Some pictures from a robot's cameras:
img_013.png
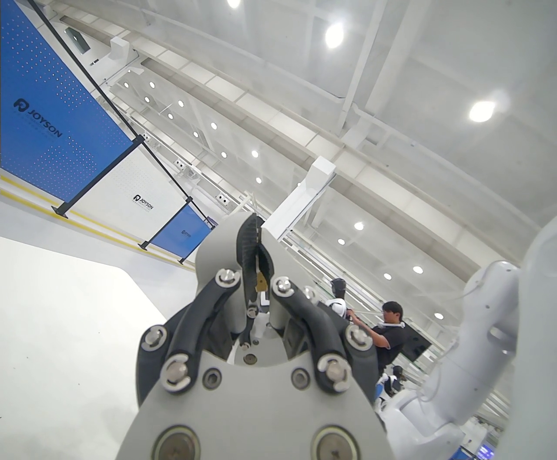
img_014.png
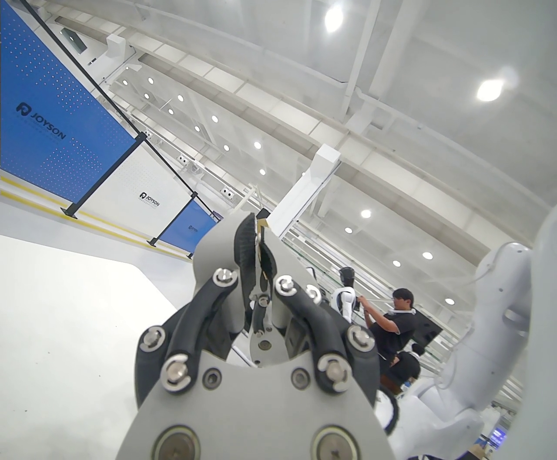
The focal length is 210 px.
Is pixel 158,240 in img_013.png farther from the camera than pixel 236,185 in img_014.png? no
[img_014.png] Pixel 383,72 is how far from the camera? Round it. about 4.4 meters
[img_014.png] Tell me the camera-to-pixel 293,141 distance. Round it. about 7.5 meters
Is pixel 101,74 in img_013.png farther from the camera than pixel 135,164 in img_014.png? yes
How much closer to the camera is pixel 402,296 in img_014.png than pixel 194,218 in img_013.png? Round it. 1.6 meters
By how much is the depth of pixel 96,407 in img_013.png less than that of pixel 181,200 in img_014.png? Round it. 3.1 meters
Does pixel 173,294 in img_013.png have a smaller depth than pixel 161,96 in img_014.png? yes
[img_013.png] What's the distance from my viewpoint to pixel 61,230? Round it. about 1.8 meters
